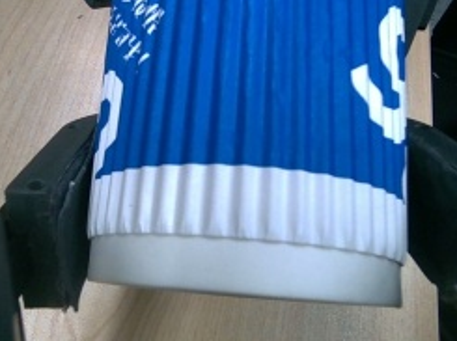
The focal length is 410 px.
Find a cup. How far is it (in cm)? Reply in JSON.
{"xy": [247, 198], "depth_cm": 5.5}
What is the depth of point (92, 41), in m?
0.182
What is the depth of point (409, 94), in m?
0.194
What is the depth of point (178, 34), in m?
0.061
